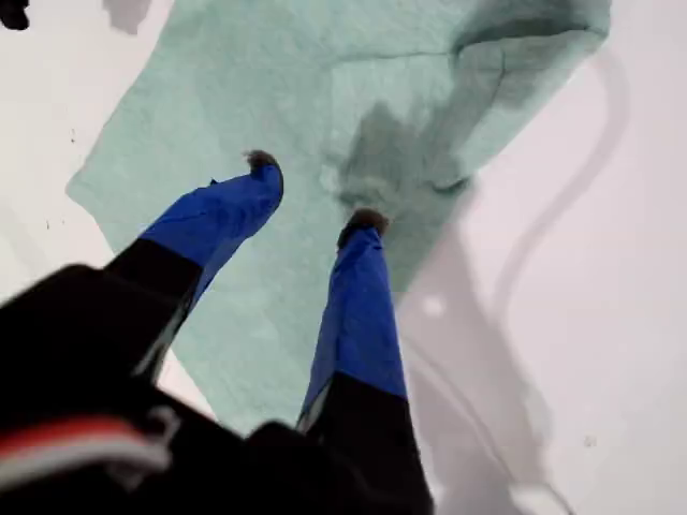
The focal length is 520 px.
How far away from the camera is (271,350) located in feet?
1.245

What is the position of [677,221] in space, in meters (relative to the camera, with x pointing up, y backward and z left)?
(0.018, -0.262, -0.166)

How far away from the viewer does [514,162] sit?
288 millimetres

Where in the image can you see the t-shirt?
(323, 129)

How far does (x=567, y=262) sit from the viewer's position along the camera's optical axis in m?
0.287

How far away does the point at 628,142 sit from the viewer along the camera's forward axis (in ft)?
0.861

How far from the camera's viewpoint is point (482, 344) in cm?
31.6

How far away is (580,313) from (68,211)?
396mm

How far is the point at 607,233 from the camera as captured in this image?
10.89 inches

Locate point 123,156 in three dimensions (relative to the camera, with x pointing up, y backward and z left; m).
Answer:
(0.078, -0.405, 0.165)

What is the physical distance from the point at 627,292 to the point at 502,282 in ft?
0.205

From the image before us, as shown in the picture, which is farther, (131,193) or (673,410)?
(131,193)

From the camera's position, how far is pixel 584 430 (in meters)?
0.301

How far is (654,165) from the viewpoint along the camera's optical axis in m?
0.260

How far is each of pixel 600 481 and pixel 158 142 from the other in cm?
36.1

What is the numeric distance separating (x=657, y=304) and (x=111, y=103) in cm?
38.6

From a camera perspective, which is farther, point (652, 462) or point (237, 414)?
point (237, 414)
